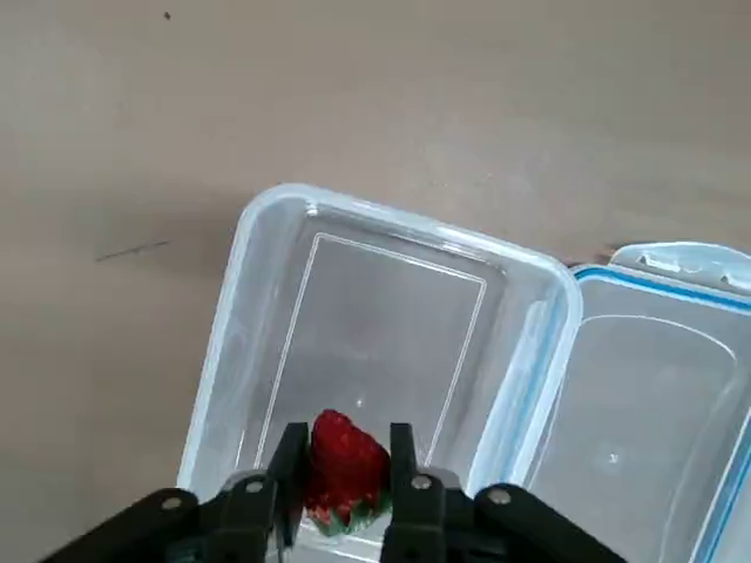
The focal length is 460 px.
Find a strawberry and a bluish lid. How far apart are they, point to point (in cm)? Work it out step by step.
Strawberry: at (344, 467), depth ~ 14.0 cm
Bluish lid: at (657, 387), depth ~ 23.5 cm
Difference in the image plane ~ 15.6 cm
Depth difference = 23.5 - 14.0 = 9.5 cm
Straight-line distance = sqrt(difference in the image plane**2 + depth difference**2) = sqrt(15.6**2 + 9.5**2) = 18.3 cm
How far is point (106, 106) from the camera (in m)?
0.217
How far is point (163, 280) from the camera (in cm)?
23.1
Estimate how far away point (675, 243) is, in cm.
22.1
